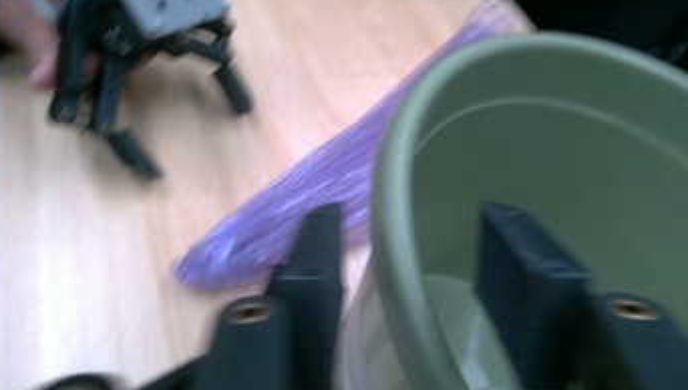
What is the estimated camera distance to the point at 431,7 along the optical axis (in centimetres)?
55.9

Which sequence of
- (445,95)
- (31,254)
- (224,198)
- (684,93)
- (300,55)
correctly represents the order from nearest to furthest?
1. (445,95)
2. (684,93)
3. (31,254)
4. (224,198)
5. (300,55)

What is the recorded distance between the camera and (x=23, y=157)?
31.2 cm

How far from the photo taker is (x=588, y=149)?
0.215 meters

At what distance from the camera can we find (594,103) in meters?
0.205

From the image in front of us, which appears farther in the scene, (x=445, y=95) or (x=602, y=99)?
(x=602, y=99)

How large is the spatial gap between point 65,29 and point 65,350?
7.56 inches

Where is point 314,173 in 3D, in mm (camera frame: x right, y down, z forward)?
(-22, -16, 341)

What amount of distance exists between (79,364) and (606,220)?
0.977 feet

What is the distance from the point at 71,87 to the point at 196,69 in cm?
13.5

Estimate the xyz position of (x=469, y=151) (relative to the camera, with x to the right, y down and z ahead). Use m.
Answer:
(0.060, -0.021, 0.206)

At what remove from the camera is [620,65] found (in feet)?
0.622

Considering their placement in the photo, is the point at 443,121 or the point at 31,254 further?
the point at 31,254

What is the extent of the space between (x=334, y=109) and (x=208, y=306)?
213mm

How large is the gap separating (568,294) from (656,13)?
5.285 feet

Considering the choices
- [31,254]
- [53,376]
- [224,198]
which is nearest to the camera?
[53,376]

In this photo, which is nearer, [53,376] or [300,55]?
[53,376]

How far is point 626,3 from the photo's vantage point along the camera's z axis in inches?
51.42

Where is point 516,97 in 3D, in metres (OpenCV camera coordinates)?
(0.080, -0.045, 0.198)

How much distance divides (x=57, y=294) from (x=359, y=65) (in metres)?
0.327

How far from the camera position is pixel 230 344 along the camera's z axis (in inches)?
2.33

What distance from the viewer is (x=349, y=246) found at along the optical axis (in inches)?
12.87

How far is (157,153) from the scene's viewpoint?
1.112 feet
